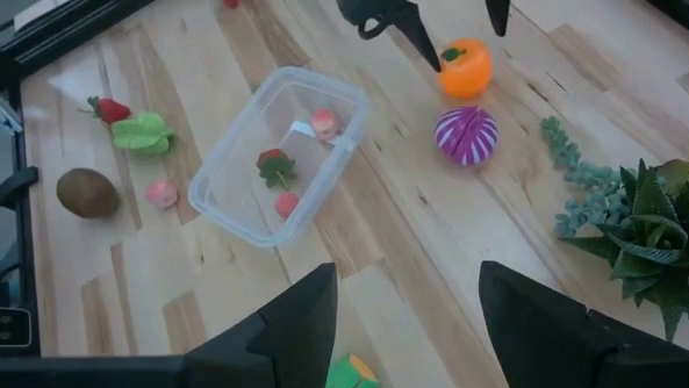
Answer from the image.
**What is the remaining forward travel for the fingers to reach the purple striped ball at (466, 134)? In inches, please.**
approximately 9.1 inches

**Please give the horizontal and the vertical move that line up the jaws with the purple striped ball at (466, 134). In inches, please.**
right 2.7 inches / up 0.1 inches

